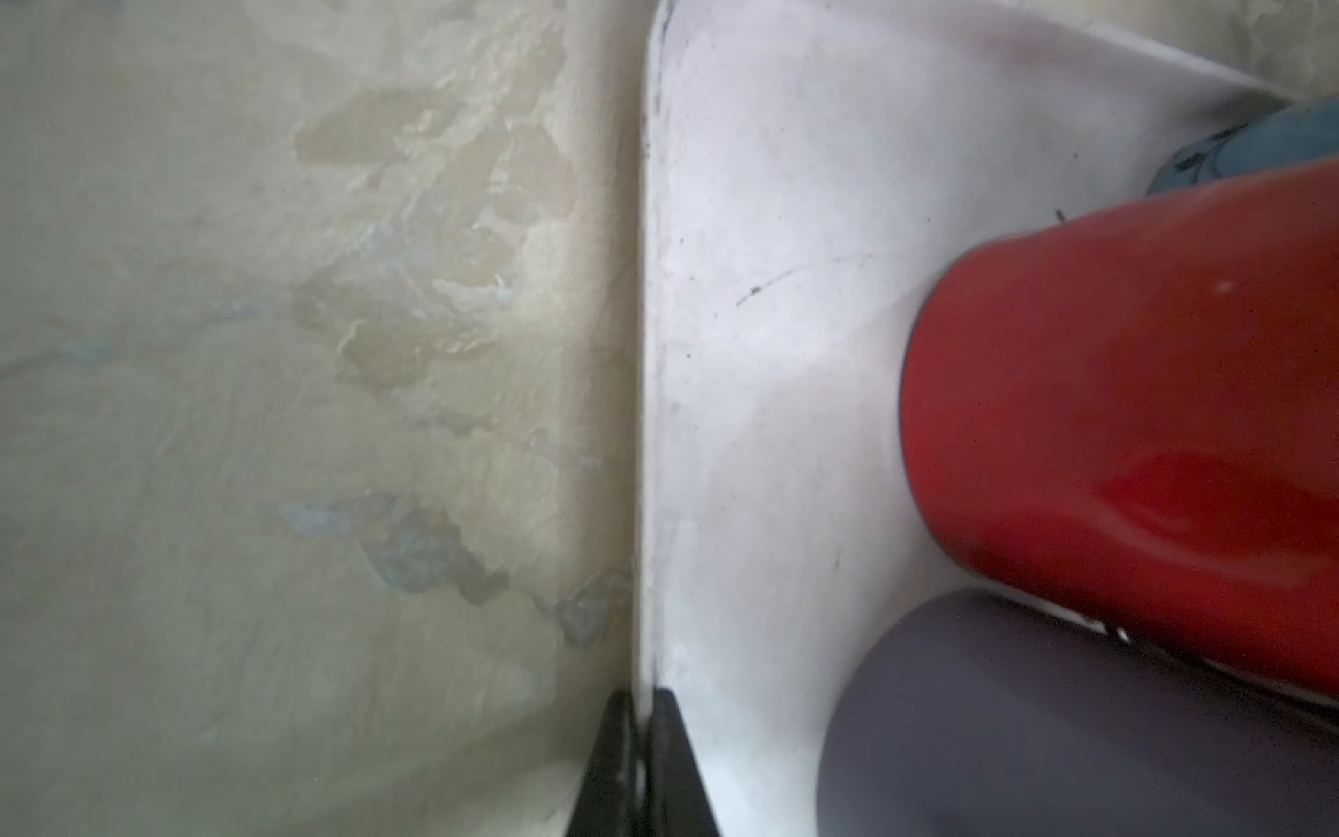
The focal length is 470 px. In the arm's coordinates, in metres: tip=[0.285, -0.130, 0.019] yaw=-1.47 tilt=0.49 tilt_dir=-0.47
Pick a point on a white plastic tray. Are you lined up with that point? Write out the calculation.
White plastic tray: at (761, 363)
Going straight down, the gripper lands at: (629, 655)
Offset right in the image ≈ 0.030 m
Offset up in the image ≈ 0.059 m
Image right, in the arm's axes = (cos(yaw), sin(yaw)) = (cos(-1.47), sin(-1.47)) = (0.101, -0.995)
Image up, in the arm's axes = (-sin(yaw), cos(yaw)) = (0.995, 0.101)
Move = offset right * image right + offset up * image up = 0.030 * (0.101, -0.995) + 0.059 * (0.995, 0.101) = (0.062, -0.024) m
New position = tip + move = (0.285, -0.130) + (0.062, -0.024) = (0.347, -0.154) m
Length of the move = sqrt(0.062^2 + (-0.024)^2) = 0.066 m
Lined up (within 0.02 m)? 0.066 >= 0.02, so no
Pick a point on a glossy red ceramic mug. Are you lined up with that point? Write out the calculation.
Glossy red ceramic mug: at (1123, 398)
Going straight down, the gripper lands at: (629, 655)
Offset right in the image ≈ 0.074 m
Offset up in the image ≈ 0.053 m
Image right, in the arm's axes = (cos(yaw), sin(yaw)) = (cos(-1.47), sin(-1.47)) = (0.101, -0.995)
Image up, in the arm's axes = (-sin(yaw), cos(yaw)) = (0.995, 0.101)
Move = offset right * image right + offset up * image up = 0.074 * (0.101, -0.995) + 0.053 * (0.995, 0.101) = (0.060, -0.068) m
New position = tip + move = (0.285, -0.130) + (0.060, -0.068) = (0.345, -0.198) m
Length of the move = sqrt(0.060^2 + (-0.068)^2) = 0.091 m
Lined up (within 0.02 m)? 0.091 >= 0.02, so no
